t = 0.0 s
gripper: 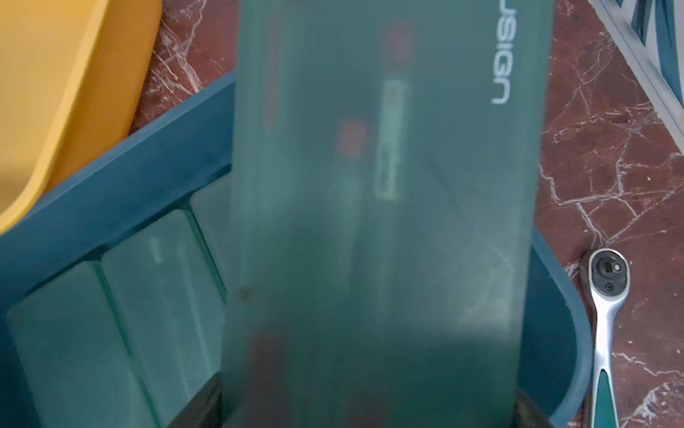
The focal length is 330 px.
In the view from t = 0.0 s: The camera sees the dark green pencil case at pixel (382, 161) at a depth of seven centimetres.
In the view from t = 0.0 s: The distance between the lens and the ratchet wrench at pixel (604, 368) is twenty-two centimetres.
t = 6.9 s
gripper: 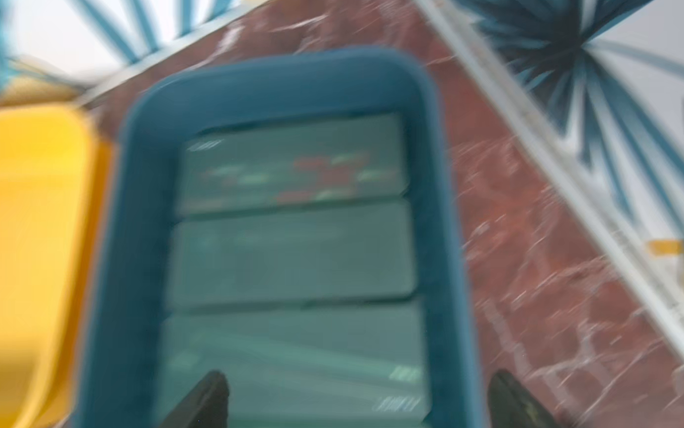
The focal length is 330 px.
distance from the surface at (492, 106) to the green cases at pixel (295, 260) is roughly twenty-two centimetres
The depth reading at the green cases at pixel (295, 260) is twenty-eight centimetres.
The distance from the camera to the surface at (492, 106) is thirty centimetres.
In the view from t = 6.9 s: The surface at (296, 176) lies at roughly twenty-nine centimetres from the camera.
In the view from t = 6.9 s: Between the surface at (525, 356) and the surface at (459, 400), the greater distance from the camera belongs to the surface at (525, 356).
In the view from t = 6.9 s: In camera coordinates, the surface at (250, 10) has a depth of thirty-eight centimetres.
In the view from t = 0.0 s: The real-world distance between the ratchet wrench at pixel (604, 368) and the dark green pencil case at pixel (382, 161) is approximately twenty-five centimetres.
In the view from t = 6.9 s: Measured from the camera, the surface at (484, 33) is thirty-six centimetres away.
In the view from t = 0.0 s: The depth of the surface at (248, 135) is eight centimetres.
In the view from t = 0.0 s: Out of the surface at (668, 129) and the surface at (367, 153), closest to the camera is the surface at (367, 153).
